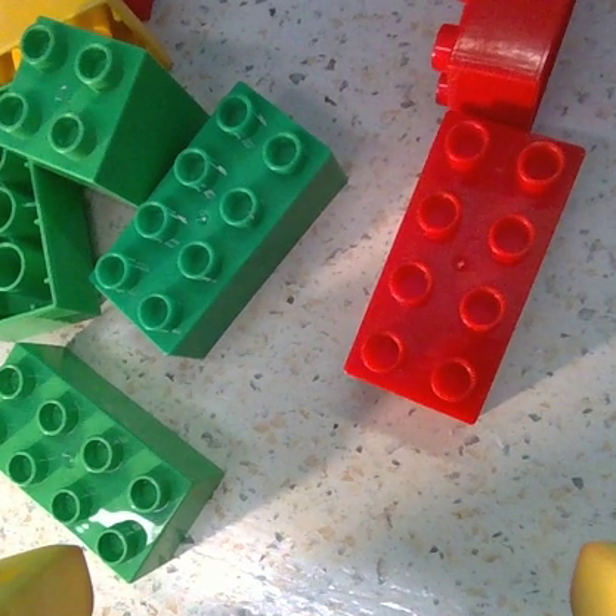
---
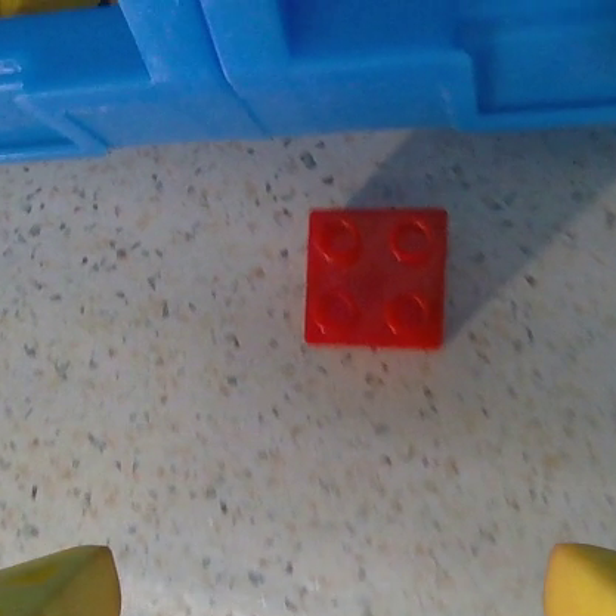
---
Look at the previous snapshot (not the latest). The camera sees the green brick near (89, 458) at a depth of 14 cm.
